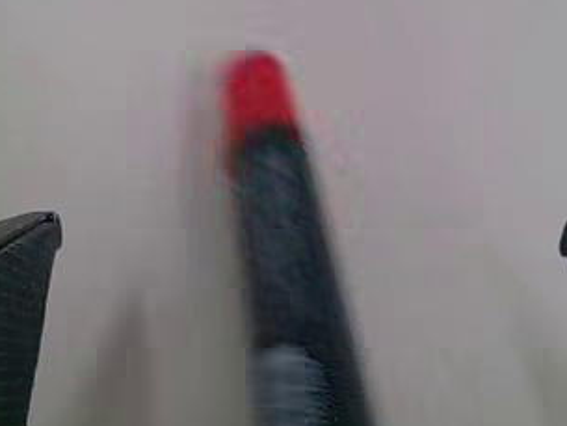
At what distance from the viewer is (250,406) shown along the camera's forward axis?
126 mm

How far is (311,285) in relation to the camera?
0.125 meters

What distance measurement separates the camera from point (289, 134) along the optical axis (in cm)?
15.2

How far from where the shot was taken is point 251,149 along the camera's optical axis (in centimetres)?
14.8

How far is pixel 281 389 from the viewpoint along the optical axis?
0.114 metres

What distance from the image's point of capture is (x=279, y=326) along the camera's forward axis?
0.396 feet

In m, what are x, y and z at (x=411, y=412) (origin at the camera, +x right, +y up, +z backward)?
(0.022, -0.034, -0.128)

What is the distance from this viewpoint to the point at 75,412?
113mm

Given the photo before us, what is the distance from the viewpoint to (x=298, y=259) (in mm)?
128

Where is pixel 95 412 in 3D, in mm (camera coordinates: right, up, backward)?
(-29, -31, -114)

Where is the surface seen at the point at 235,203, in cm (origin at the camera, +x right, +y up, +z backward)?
(-1.0, 0.2, -15.1)

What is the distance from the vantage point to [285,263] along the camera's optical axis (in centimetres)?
12.8

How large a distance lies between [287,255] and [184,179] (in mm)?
36
